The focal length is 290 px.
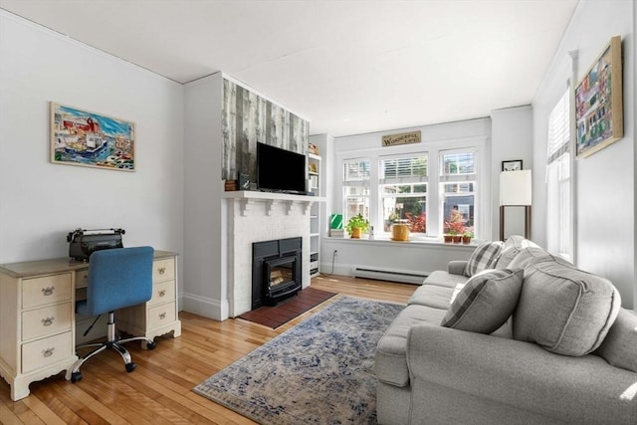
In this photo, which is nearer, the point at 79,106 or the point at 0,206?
the point at 0,206

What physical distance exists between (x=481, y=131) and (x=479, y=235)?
1608 millimetres

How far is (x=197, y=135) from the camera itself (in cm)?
334

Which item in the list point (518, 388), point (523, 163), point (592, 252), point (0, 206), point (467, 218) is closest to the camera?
point (518, 388)

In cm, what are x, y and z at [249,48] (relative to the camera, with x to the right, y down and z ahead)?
(-63, -149, 267)

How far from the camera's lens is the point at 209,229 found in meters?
3.24

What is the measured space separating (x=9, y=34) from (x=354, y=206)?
15.6 ft

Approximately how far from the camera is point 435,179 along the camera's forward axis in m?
4.91

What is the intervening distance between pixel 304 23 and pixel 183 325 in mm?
3006

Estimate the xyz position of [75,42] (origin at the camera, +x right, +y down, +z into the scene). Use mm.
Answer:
(-2108, -1474, 2551)

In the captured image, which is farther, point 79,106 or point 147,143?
point 147,143

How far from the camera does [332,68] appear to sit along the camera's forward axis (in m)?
3.01

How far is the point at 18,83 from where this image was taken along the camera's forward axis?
225 centimetres

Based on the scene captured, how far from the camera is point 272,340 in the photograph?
8.61 ft

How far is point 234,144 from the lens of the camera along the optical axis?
10.9 ft

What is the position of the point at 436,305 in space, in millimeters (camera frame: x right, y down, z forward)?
(917, 719, 2289)

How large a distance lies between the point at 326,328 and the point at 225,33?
2811mm

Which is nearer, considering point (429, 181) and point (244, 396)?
point (244, 396)

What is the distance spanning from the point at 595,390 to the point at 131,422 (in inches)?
84.9

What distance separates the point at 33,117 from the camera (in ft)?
7.62

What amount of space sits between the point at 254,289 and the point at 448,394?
254cm

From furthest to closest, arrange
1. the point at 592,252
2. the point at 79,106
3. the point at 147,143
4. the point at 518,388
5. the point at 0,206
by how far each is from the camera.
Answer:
the point at 147,143, the point at 79,106, the point at 0,206, the point at 592,252, the point at 518,388

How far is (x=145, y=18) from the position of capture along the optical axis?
2.26 metres
